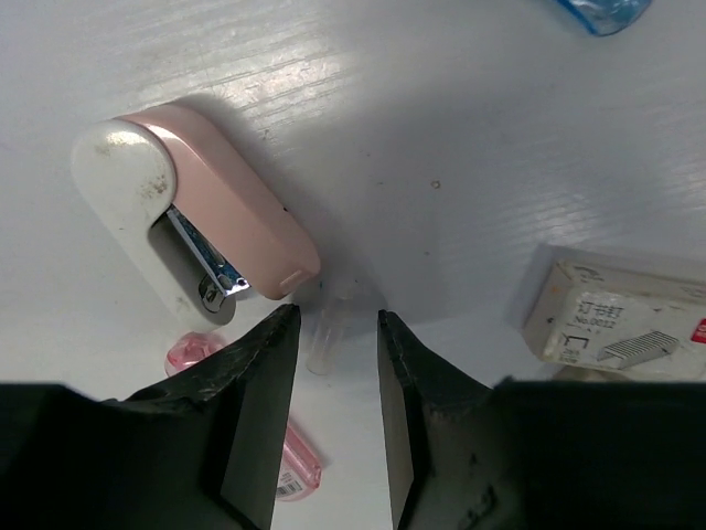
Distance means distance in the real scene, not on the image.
Measured point to point, the spot at pixel (684, 247) and the spot at pixel (380, 300) are 9.7 cm apart.
Comparing the spot at pixel (198, 388) and the spot at pixel (530, 139), the more distant object is the spot at pixel (530, 139).
Measured from the camera, the spot at pixel (380, 300) is 14.9 cm away.
Measured from the camera, the closer of the spot at pixel (442, 470) and the spot at pixel (371, 179) is the spot at pixel (442, 470).
Of the spot at pixel (431, 379) and the spot at pixel (684, 247), the camera is closer to the spot at pixel (431, 379).
Going straight from the spot at pixel (371, 179) to the spot at pixel (530, 139) covers 4.6 cm.
